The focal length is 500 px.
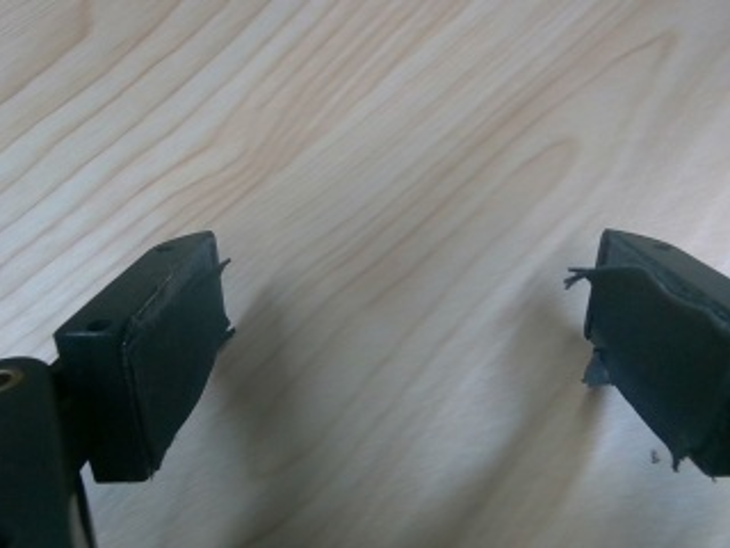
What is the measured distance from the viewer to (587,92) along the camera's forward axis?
0.128 metres

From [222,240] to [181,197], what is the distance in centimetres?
1.6

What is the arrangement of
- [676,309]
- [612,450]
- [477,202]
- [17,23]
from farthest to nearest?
[17,23]
[477,202]
[612,450]
[676,309]

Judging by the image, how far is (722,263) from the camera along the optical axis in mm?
110

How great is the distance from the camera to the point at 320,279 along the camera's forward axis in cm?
11.0

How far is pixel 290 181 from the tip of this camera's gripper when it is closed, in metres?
0.039

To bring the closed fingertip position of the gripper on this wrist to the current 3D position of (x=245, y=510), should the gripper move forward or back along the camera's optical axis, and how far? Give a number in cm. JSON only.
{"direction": "back", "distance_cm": 1.7}

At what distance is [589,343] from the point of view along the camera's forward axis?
0.104m

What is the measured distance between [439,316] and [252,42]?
9.1 centimetres

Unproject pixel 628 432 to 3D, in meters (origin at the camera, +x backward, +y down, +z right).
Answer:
(-0.097, 0.032, 0.053)

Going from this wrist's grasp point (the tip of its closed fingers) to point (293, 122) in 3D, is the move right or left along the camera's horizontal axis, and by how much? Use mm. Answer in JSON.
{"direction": "left", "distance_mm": 30}

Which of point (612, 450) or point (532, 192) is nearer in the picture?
point (612, 450)

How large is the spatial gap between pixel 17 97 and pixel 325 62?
0.081 metres

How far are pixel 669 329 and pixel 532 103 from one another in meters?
0.075

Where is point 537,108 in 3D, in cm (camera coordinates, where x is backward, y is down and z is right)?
(-12.6, -4.2, 4.4)

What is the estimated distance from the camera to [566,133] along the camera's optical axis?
123 mm

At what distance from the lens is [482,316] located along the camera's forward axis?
106 millimetres

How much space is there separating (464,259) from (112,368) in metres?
0.074

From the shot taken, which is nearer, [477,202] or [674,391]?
[674,391]

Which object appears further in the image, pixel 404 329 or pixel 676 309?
pixel 404 329

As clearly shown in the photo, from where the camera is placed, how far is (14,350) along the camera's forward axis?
10.7cm

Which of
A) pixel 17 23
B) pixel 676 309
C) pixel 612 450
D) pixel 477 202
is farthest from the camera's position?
pixel 17 23

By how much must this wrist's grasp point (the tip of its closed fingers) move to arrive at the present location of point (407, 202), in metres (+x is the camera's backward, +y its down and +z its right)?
(-0.005, -0.019, -0.002)

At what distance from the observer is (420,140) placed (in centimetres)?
12.3

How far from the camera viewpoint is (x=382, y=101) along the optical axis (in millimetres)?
127

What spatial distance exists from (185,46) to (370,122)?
2.22 inches

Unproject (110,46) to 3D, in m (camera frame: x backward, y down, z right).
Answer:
(-0.136, -0.062, -0.069)
